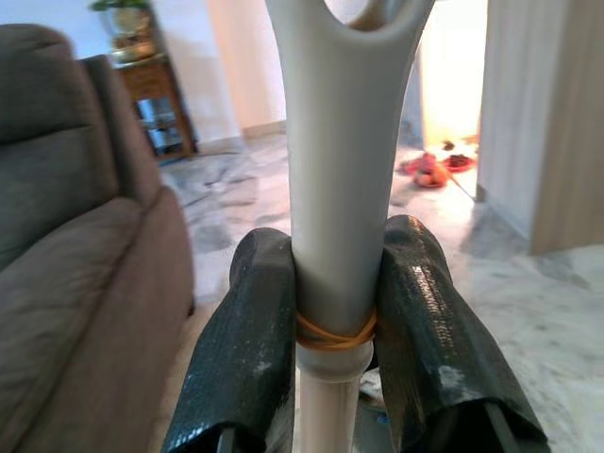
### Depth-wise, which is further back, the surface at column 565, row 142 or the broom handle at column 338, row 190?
the surface at column 565, row 142

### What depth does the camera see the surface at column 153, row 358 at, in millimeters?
855 mm

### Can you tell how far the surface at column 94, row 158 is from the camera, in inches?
35.0 in

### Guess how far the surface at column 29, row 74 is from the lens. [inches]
32.8 in

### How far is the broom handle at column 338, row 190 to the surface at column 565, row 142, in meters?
1.305 m

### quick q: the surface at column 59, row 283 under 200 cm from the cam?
yes

